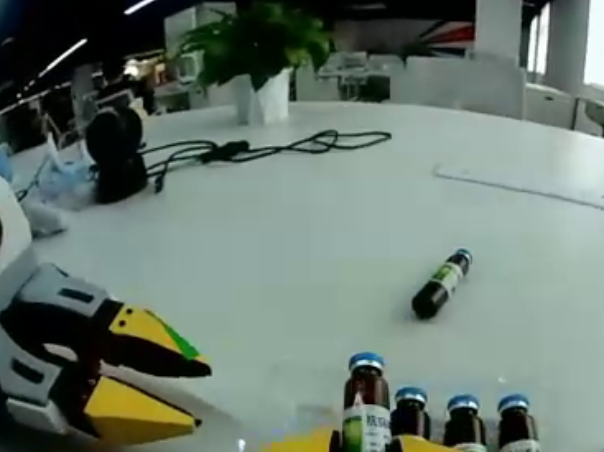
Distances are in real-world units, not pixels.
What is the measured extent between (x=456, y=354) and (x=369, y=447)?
106mm

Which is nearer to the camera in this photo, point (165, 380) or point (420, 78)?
point (165, 380)

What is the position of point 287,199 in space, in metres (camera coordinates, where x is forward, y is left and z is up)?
(0.391, 0.017, 0.030)

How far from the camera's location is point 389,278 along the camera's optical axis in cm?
24.3

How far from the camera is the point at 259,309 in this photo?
0.754 ft

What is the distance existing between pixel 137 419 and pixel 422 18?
5970 millimetres

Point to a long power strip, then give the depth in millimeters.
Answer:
(537, 191), 357 millimeters

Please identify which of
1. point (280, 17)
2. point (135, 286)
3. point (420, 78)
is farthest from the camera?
point (420, 78)

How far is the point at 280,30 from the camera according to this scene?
2.207 ft

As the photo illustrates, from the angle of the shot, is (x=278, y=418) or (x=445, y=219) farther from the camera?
(x=445, y=219)

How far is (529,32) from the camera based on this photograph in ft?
13.56

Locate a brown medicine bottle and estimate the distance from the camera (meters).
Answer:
(366, 415), 0.099 meters

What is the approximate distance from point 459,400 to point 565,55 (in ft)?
17.59

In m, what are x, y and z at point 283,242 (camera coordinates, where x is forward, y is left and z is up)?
(0.307, 0.016, -0.014)

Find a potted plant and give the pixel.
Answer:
(257, 45)

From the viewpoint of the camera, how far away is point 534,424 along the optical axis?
0.10 m

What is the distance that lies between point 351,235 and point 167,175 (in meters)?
0.39

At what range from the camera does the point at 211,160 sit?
56.5 centimetres

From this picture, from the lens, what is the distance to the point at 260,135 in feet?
2.36

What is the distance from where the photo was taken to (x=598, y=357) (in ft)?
0.46
